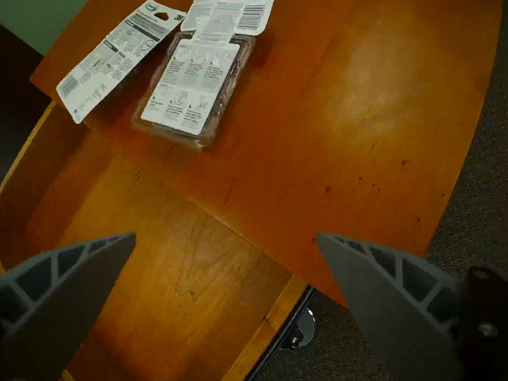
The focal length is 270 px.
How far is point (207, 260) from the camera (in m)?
0.320
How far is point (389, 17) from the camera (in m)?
0.227
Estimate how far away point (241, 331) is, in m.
0.281
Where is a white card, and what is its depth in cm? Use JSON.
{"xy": [138, 34], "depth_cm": 30.4}
